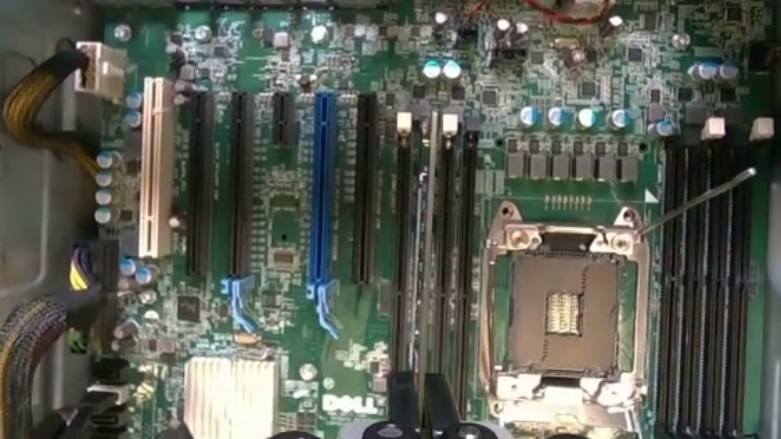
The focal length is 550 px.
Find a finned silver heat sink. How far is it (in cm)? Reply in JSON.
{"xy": [230, 398], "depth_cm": 26.1}
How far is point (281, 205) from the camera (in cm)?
26.9
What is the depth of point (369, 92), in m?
0.266
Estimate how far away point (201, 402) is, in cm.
26.1
